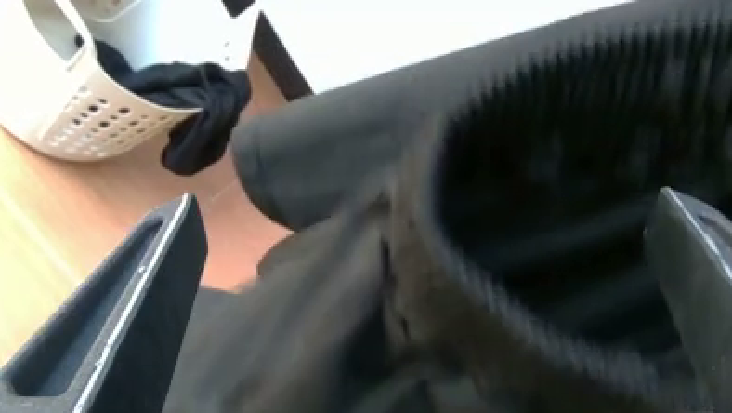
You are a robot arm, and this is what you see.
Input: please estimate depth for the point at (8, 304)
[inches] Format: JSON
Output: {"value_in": 38.2}
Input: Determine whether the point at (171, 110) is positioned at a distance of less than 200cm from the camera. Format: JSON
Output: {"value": true}
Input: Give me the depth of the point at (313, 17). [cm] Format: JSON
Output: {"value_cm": 152.3}
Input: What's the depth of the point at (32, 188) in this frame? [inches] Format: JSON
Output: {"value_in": 42.2}
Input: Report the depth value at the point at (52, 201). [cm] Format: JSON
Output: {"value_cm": 108.8}
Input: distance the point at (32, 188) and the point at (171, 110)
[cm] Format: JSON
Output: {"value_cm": 31.8}
